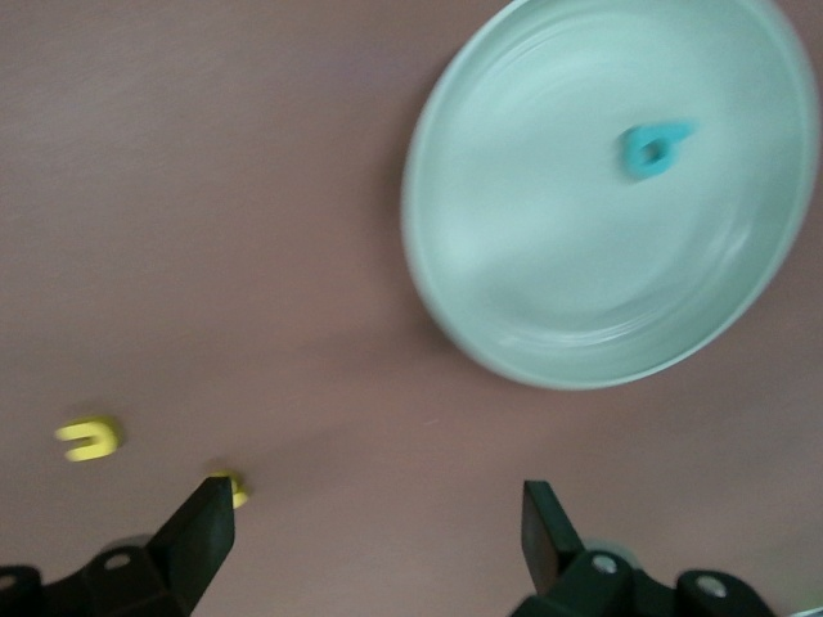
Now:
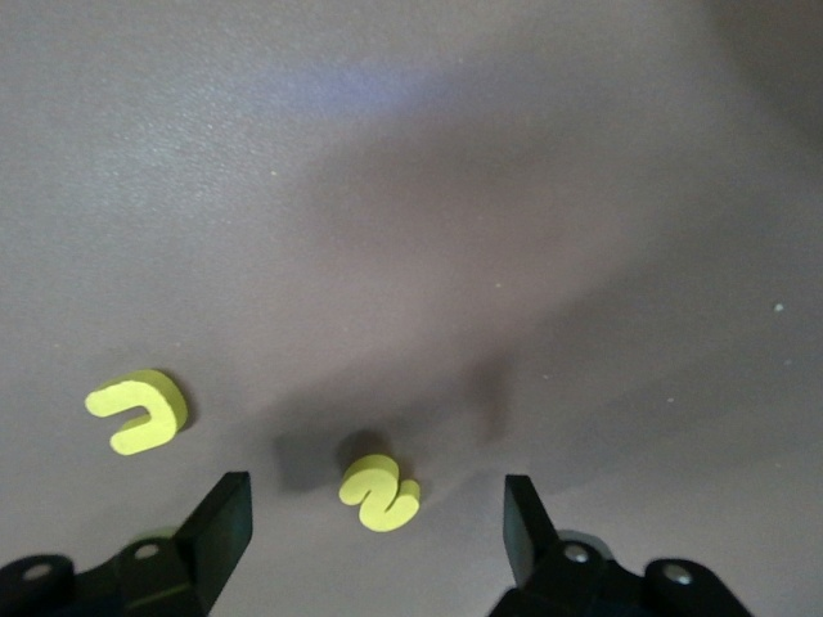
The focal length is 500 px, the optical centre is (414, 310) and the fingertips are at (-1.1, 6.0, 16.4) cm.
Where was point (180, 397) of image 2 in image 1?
[117, 431]
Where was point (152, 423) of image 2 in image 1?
[96, 445]
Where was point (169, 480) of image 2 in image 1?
[99, 476]
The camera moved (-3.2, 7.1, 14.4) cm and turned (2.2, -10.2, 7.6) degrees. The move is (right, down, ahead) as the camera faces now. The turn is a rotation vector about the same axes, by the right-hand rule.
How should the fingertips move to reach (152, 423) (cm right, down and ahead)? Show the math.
Same point in image 1: (96, 445)
Lens distortion: small
Corrected for the turn = (96, 445) rotated by (-2.2, 10.2, -7.6) degrees = (226, 486)
Disparity in x = 226 - 152 = 74 px
Pixels from centre = 226 - 414 = -188 px
Depth = (focal length × move right - pixels from centre × move ahead) / disparity = (500 × (-3.2) - (-188) × 14.4) / 74 = (-1600 - (-2707.2)) / 74 = 1107.2 / 74 = 15.0 cm
Right of the camera = (x - centre x) × depth / focal length = (152 - 414) × 15.0 / 500 = -7.9 cm
Down from the camera = (y - centre y) × depth / focal length = (423 - 310) × 15.0 / 500 = 3.4 cm
From the fingertips = (right, down, depth) - fingertips = (-7.9, 3.4, 15.0) - (-1.1, 6.0, 16.4) = (-6.8, -2.6, -1.4) cm
Between the fingers? no
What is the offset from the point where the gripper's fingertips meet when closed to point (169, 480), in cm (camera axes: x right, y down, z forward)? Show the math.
Same point in image 1: (99, 476)
Lens distortion: small
Corrected for the turn = (99, 476) rotated by (-2.2, 10.2, -7.6) degrees = (231, 514)
Disparity in x = 231 - 169 = 62 px
Pixels from centre = 231 - 414 = -183 px
Depth = (focal length × move right - pixels from centre × move ahead) / disparity = (500 × (-3.2) - (-183) × 14.4) / 62 = (-1600 - (-2635.2)) / 62 = 1035.2 / 62 = 16.7 cm
Right of the camera ≈ -8.3 cm
Down from the camera ≈ 5.8 cm
From the fingertips = (right, down, depth) - fingertips = (-8.3, 5.8, 16.7) - (-1.1, 6.0, 16.4) = (-7.2, -0.2, 0.3) cm
Between the fingers? no
